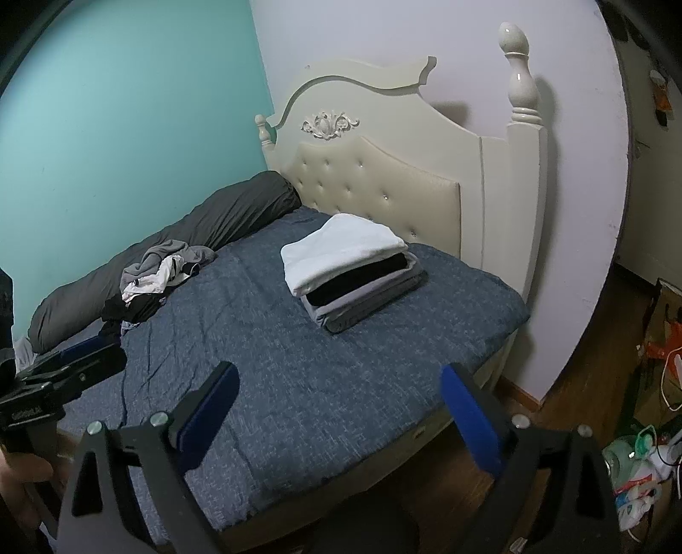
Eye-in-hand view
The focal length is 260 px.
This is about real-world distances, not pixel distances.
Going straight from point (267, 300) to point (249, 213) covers sixty-six centimetres.
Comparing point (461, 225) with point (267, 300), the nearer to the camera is point (461, 225).
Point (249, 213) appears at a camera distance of one hundred twenty-one centimetres.
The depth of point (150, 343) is sixty-nine centimetres.
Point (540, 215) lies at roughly forty-one centimetres from the camera.
